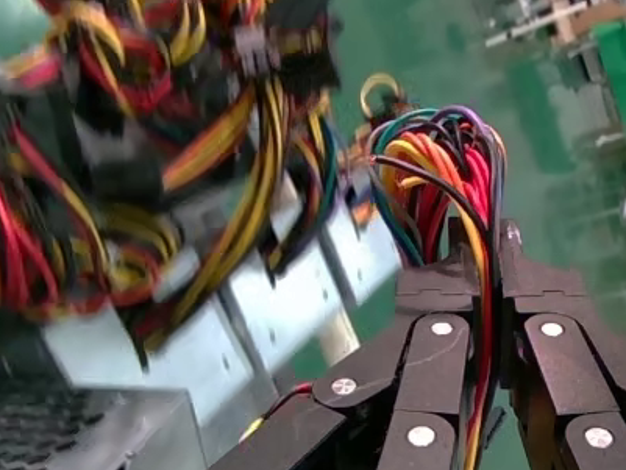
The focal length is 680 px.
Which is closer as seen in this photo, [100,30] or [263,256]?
[100,30]

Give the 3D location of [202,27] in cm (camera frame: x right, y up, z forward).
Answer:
(-3.6, 7.0, 23.8)

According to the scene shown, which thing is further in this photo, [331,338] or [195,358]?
[331,338]

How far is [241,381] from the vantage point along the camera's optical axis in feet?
1.012

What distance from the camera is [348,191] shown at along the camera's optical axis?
1.348 ft

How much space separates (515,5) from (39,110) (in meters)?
4.924

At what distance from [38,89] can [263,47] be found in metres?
0.078

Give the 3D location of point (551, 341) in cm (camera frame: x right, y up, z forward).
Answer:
(3.9, -1.8, 10.7)

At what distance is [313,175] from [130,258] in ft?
0.380

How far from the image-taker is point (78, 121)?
0.764 feet

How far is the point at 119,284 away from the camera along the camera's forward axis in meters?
0.236

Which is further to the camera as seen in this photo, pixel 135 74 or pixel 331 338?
pixel 331 338

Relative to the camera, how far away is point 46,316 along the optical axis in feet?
0.741

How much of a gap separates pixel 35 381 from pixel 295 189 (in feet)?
0.469

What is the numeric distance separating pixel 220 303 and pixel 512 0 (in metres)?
4.830

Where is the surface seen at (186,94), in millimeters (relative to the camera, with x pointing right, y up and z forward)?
(-43, 49, 251)

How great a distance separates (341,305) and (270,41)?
174 millimetres

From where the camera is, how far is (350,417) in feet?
0.323

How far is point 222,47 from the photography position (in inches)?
10.30

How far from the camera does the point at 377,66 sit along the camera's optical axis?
2.830 metres

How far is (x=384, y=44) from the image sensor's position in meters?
2.942

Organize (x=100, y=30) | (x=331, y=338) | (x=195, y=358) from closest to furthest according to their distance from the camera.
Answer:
(x=100, y=30) < (x=195, y=358) < (x=331, y=338)

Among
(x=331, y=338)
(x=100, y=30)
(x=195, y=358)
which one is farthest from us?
(x=331, y=338)
